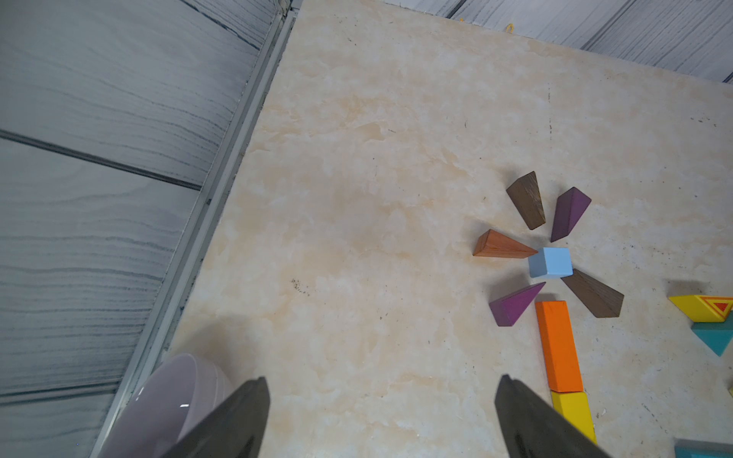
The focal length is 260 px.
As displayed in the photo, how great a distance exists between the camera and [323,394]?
26.6 cm

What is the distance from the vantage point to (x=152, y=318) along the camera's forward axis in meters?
0.310

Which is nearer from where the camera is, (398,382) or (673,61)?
(398,382)

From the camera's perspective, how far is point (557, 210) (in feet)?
1.077

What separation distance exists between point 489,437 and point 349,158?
0.335 metres

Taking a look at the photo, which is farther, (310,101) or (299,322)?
(310,101)

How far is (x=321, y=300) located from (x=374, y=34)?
37.6cm

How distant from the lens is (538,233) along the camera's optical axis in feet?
1.061

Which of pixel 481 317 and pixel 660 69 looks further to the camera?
pixel 660 69

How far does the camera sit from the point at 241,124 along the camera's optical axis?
36.2 centimetres

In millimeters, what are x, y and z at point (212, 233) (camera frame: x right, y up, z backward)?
(-199, 11, -313)

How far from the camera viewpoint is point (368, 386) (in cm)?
27.1

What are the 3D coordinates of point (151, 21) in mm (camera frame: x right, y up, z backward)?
(-225, 209, -258)

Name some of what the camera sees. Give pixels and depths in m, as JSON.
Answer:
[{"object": "pale bowl", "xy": [170, 395], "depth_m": 0.243}]

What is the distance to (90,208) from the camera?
0.787 ft

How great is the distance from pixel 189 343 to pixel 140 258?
0.111 m

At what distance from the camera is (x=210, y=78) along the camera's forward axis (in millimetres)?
337

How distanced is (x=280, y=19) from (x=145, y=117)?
0.828 feet
